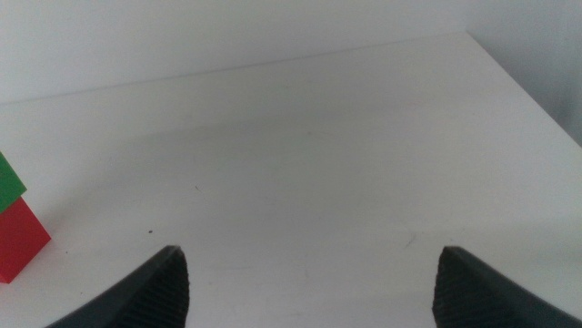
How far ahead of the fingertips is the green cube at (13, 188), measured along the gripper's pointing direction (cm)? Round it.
21 centimeters
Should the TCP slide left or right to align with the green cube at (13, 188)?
left
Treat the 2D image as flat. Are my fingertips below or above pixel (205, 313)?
above
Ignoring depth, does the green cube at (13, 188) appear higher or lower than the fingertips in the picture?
higher
